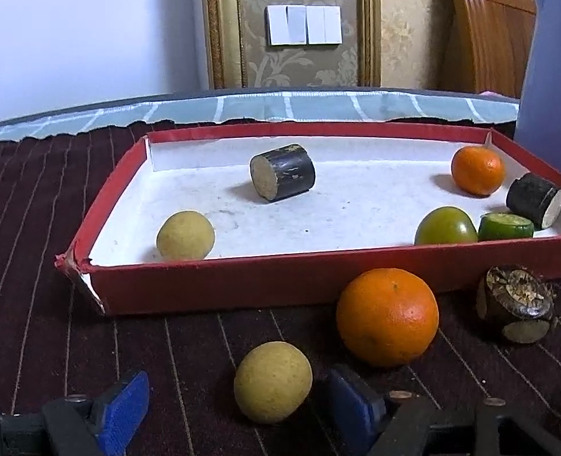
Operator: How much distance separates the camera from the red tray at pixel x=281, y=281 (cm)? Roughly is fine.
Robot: Maybe 19 centimeters.
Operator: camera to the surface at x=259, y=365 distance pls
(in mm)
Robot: It's about 143 millimeters away.
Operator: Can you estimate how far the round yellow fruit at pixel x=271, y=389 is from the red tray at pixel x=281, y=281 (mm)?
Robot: My estimate is 57 millimeters.
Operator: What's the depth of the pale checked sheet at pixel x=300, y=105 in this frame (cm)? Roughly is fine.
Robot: 54 centimeters or so.
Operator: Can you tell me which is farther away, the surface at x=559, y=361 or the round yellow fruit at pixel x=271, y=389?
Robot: The surface at x=559, y=361, by depth.
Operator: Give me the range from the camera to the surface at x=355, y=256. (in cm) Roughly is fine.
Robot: 18 centimeters from the camera.
